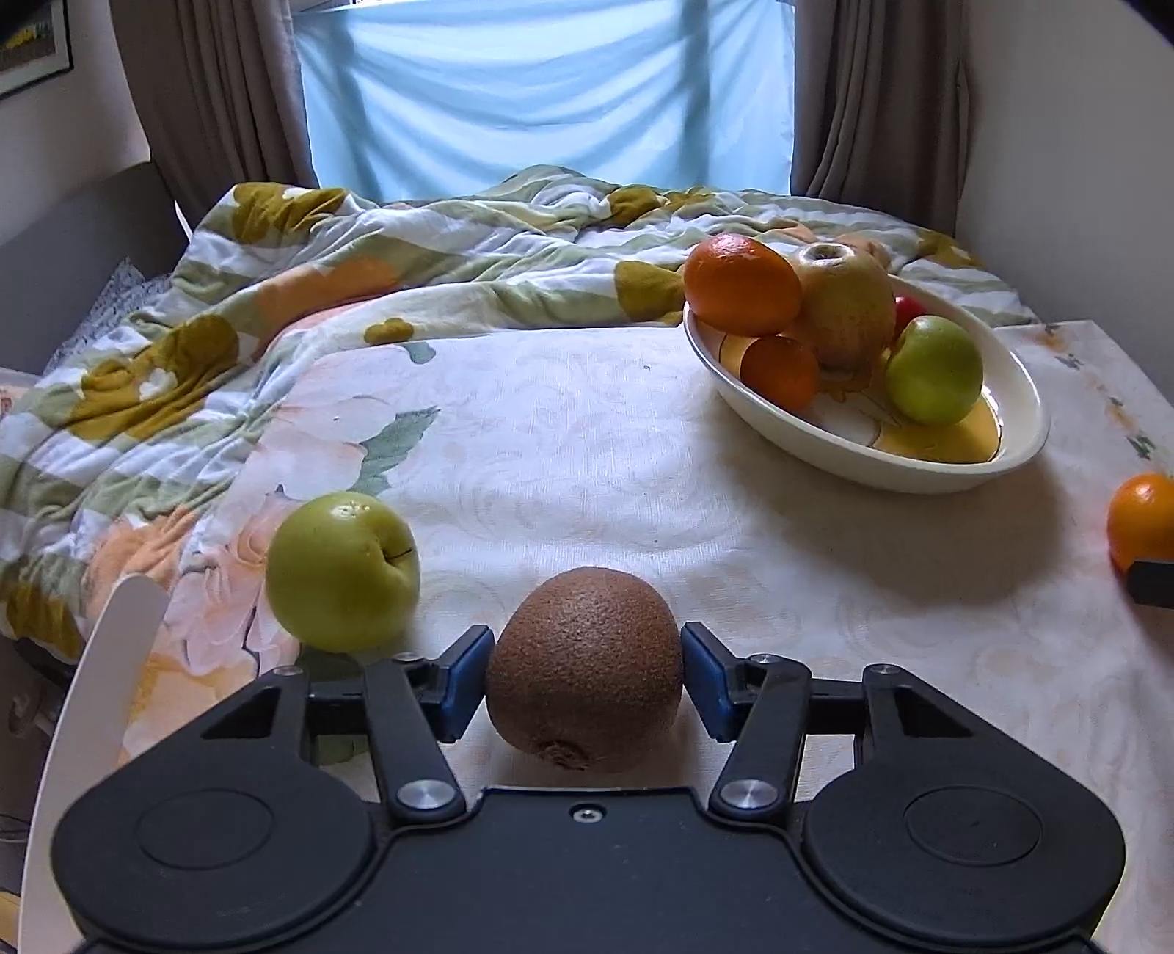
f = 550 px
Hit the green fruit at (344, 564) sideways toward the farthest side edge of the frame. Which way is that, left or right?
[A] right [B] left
A

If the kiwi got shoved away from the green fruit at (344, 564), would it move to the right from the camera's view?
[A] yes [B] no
A

